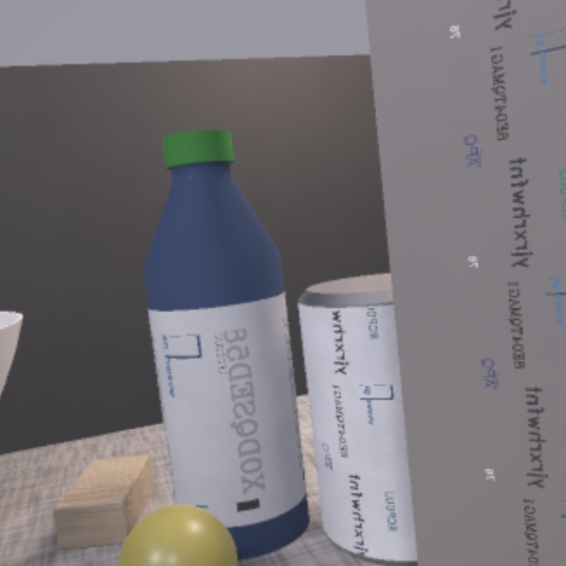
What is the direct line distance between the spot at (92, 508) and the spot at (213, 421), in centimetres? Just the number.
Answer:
8.1
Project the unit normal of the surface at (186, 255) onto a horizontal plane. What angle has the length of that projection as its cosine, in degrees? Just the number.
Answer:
26
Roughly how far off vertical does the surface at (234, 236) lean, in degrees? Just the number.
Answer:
26
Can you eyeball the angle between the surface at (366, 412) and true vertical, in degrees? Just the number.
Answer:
0
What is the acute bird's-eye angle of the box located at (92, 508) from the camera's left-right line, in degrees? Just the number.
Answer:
90
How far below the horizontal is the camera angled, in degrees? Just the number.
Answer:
5
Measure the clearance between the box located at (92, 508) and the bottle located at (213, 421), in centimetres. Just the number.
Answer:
2.3
